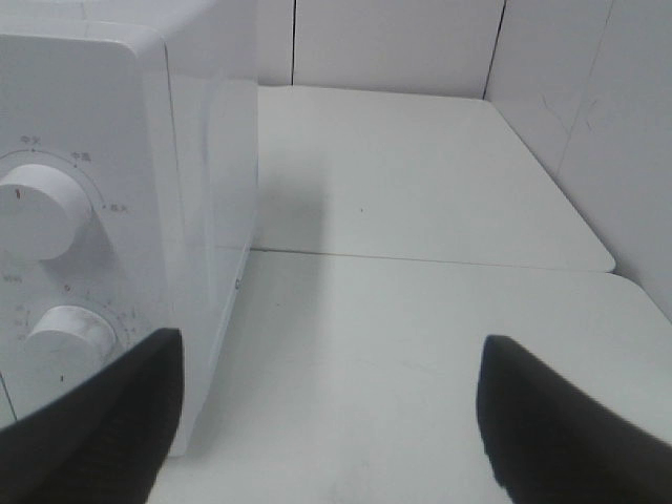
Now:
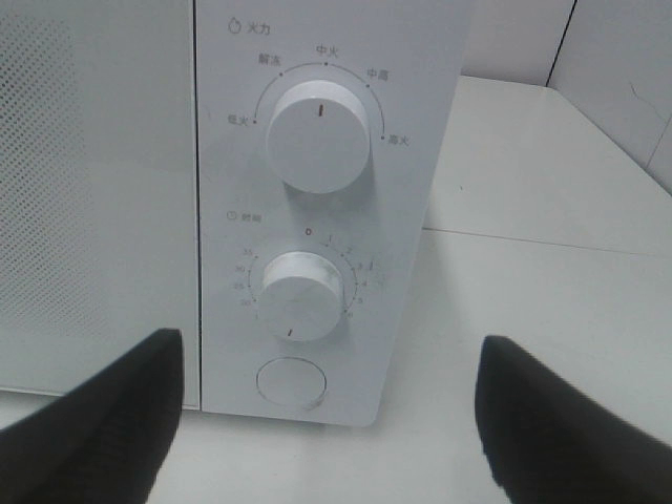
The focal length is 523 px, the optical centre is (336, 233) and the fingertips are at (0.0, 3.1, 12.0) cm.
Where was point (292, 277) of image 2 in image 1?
[45, 331]
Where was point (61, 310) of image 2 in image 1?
out of view
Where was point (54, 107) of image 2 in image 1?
out of view
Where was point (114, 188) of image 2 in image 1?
out of view
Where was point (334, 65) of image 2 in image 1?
[40, 151]
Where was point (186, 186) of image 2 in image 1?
out of view
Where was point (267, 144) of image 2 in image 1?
out of view
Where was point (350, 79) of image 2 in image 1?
[58, 161]
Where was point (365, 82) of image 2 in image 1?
[72, 163]
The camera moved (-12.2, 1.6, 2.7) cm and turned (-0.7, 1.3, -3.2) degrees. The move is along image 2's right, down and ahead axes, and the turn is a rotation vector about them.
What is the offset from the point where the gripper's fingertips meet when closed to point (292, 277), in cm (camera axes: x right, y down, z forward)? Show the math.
Same point in image 1: (45, 331)
Lens distortion: small
Corrected for the turn = (45, 331) rotated by (0.7, -1.3, 3.2) degrees = (25, 309)
Parallax in x = 25 − 292 = -267 px
Pixels from centre = 25 − 336 = -311 px
Depth = (focal length × move right − pixels from centre × move ahead) / parallax = (523 × (-12.2) − (-311) × 2.7) / (-267) = (-6380.6 − (-839.7)) / (-267) = -5540.9 / (-267) = 20.8 cm
Right of the camera = (x − centre x) × depth / focal length = (292 − 336) × 20.8 / 523 = -1.7 cm
Down from the camera = (y − centre y) × depth / focal length = (277 − 233) × 20.8 / 523 = 1.7 cm
From the fingertips = (right, down, depth) − fingertips = (-1.7, 1.7, 20.8) − (0.0, 3.1, 12.0) = (-1.7, -1.4, 8.8) cm
Is that point where the fingertips would close? no
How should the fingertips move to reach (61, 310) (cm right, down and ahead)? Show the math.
Same point in image 1: out of view, so can't triangulate
Depth ≈ 24.8 cm
Right of the camera = (x − centre x) × depth / focal length = (61 − 336) × 24.8 / 523 = -13.0 cm
Down from the camera = (y − centre y) × depth / focal length = (310 − 233) × 24.8 / 523 = 3.7 cm
From the fingertips = (right, down, depth) − fingertips = (-13.0, 3.7, 24.8) − (0.0, 3.1, 12.0) = (-13.0, 0.6, 12.8) cm
Is that point where the fingertips would close? no
